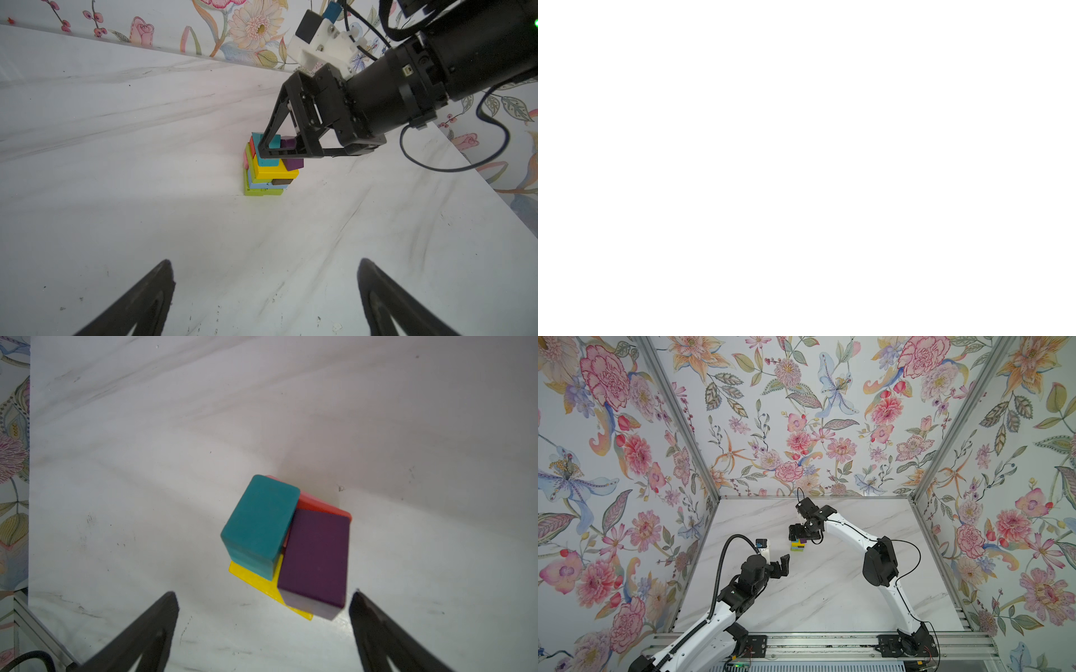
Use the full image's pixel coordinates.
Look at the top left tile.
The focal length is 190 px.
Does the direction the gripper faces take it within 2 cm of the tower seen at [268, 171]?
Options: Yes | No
No
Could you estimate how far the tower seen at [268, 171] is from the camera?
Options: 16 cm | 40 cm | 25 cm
25 cm
